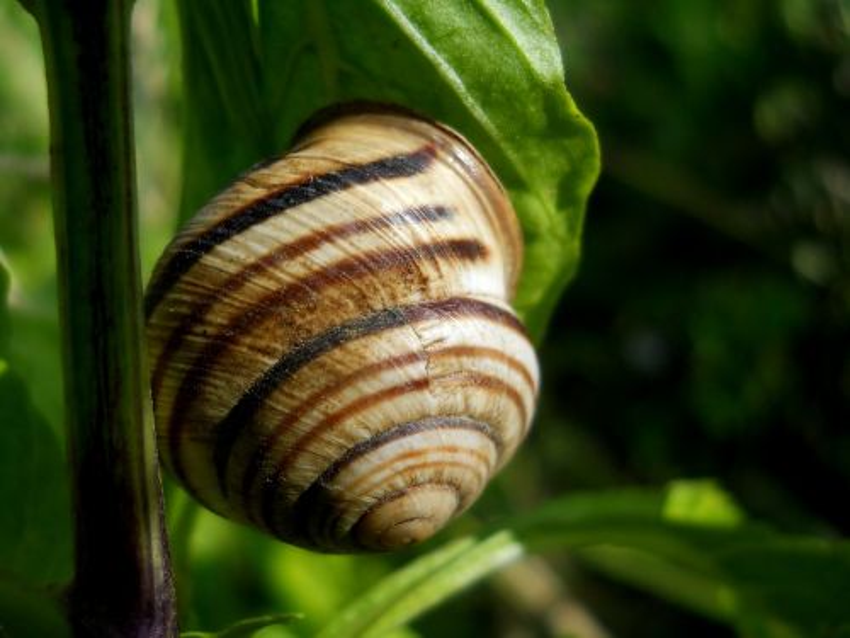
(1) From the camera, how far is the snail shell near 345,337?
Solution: Roughly 89 millimeters.
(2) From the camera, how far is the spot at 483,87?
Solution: Roughly 94 millimeters.
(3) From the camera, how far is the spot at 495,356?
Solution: Roughly 94 millimeters.
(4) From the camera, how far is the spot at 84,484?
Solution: Roughly 81 millimeters.
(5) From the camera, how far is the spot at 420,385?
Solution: Roughly 91 millimeters.
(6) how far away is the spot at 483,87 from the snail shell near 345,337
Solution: roughly 15 millimeters
